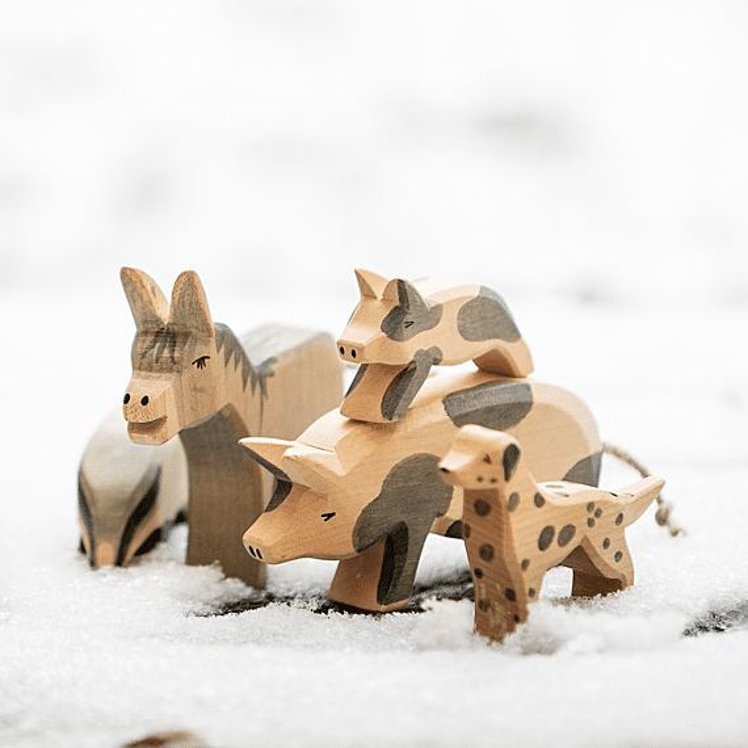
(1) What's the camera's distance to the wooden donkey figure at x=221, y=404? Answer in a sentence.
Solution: The camera sees the wooden donkey figure at x=221, y=404 at a depth of 53.8 cm.
